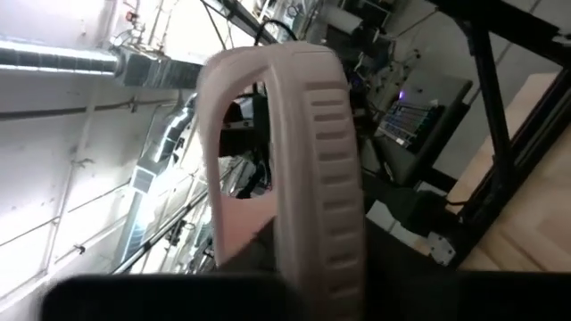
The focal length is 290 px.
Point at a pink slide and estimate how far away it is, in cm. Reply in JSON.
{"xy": [314, 201], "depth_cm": 6.7}
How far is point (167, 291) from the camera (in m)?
0.035
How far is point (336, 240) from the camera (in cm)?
6.6
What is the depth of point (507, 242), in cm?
49.6
